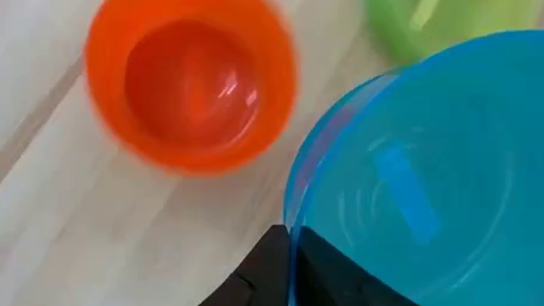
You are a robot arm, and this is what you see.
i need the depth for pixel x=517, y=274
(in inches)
Around 5.6 inches

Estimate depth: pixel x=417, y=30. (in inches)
Around 11.2 inches

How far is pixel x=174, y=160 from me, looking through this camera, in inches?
Around 9.3 inches

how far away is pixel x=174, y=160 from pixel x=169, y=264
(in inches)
Around 2.8 inches

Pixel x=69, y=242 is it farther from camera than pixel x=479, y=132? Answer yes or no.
Yes

